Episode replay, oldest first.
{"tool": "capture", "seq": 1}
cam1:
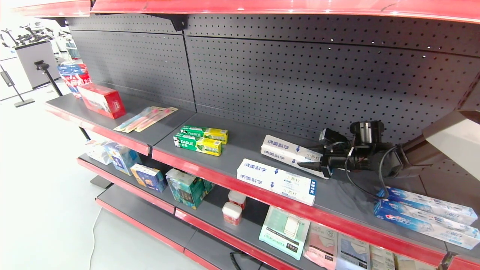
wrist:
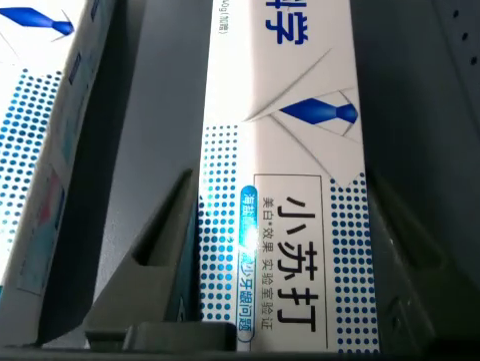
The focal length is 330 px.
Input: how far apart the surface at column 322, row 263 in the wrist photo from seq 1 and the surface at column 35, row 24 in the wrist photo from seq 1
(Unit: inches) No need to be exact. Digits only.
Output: 5
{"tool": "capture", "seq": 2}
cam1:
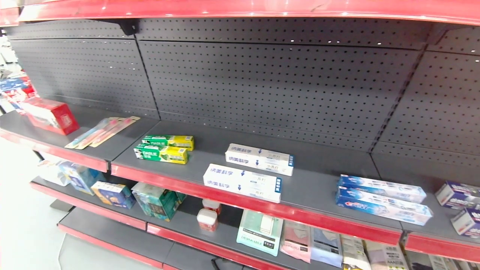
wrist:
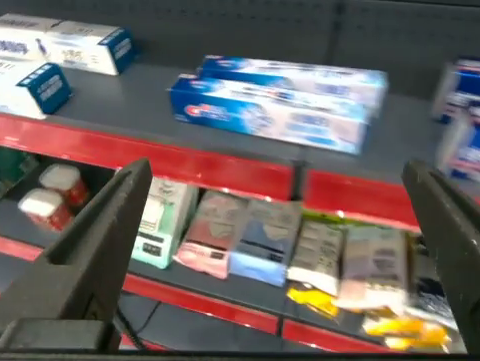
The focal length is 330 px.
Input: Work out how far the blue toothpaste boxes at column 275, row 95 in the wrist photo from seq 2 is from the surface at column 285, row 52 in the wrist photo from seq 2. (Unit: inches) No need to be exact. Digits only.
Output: 7
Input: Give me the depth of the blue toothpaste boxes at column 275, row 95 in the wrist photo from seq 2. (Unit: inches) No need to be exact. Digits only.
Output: 13
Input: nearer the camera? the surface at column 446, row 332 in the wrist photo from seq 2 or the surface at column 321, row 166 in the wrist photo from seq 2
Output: surface at column 321, row 166 in the wrist photo from seq 2
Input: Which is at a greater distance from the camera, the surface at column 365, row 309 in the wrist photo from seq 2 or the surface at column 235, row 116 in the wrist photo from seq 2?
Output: surface at column 365, row 309 in the wrist photo from seq 2
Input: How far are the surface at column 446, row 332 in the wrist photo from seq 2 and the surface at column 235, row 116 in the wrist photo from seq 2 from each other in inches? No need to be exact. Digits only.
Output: 20
